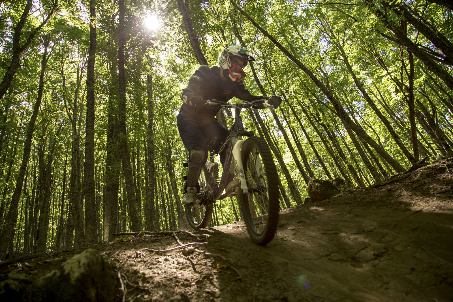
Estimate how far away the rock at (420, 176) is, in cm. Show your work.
Endpoints: (414, 178), (427, 176)
True span ≈ 22.6 cm
Span in pixels = √((427 - 414)² + (178 - 176)²) = 13 px
Focal length ≈ 190 px
Depth = focal length · true span / span in pixels = 190 · 22.6 / 13 = 330.3 cm
